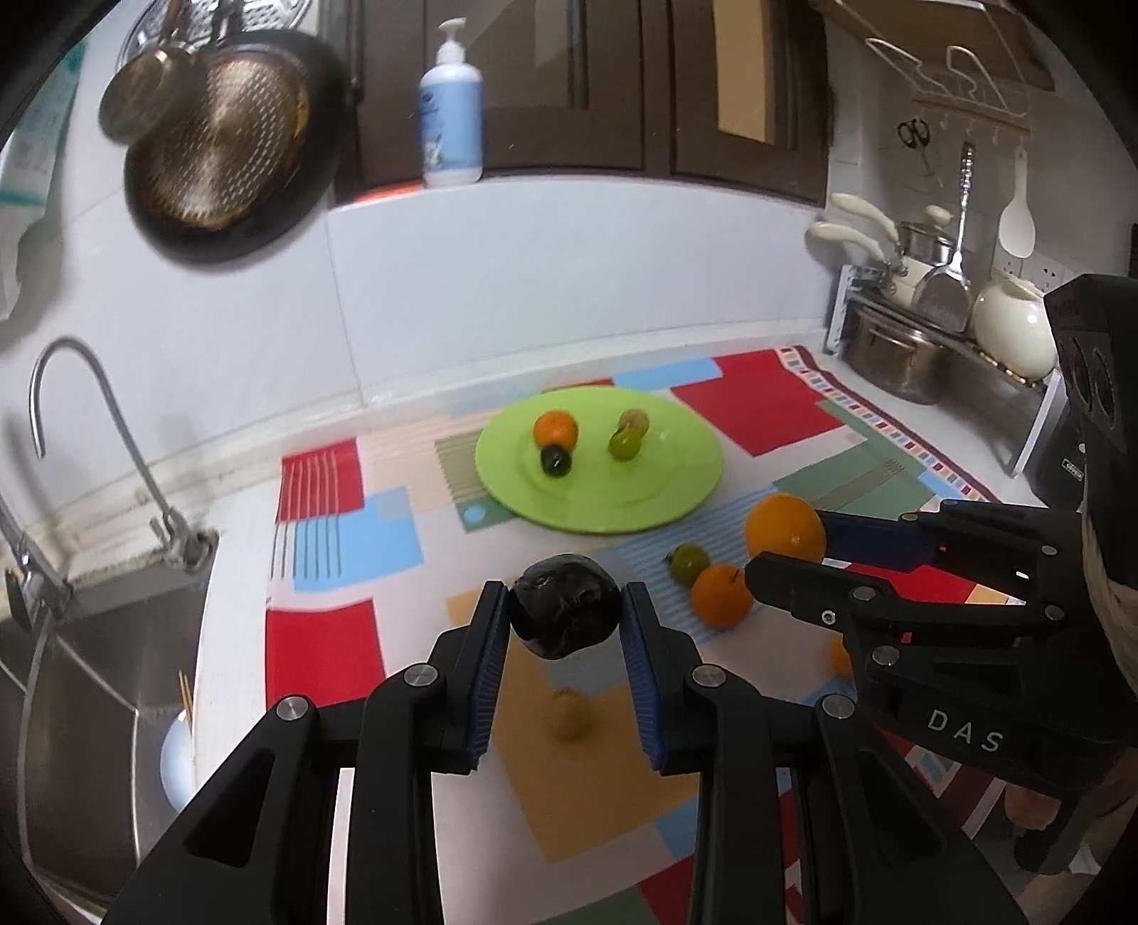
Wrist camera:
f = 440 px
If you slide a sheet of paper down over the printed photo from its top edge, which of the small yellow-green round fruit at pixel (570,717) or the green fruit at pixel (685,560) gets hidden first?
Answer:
the green fruit
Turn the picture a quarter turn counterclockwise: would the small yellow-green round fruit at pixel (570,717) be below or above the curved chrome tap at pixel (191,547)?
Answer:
above
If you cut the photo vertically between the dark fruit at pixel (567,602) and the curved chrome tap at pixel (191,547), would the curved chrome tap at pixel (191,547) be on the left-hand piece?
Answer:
yes
